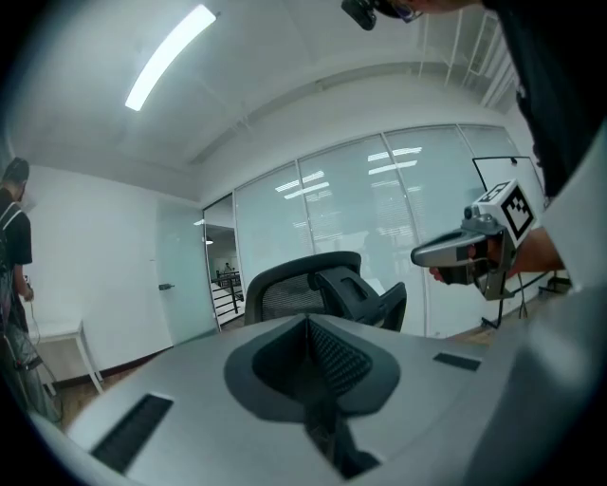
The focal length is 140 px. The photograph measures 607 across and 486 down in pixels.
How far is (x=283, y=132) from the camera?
1.724 m

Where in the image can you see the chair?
(313, 290)

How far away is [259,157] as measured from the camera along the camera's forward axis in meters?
1.834

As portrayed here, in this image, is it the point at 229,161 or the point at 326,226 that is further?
the point at 229,161

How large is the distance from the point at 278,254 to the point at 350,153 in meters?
1.453

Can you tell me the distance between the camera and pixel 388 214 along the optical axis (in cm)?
127.8

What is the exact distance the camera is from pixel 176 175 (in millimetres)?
1807

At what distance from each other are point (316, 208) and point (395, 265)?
1013 mm

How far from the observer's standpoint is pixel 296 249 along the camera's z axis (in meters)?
1.613

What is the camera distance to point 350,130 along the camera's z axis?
1416mm

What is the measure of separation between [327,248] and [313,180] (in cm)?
79.2

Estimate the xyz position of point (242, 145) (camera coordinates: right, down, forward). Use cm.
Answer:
(-100.5, -159.0, 197.2)

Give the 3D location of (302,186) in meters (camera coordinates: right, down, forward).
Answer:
(-0.021, -0.664, 1.620)

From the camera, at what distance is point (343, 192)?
4.747ft

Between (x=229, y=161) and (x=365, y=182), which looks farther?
(x=229, y=161)

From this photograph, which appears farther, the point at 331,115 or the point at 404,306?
the point at 331,115

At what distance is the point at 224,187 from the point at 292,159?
3.989 ft

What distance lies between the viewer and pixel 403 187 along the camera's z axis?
4.008 feet
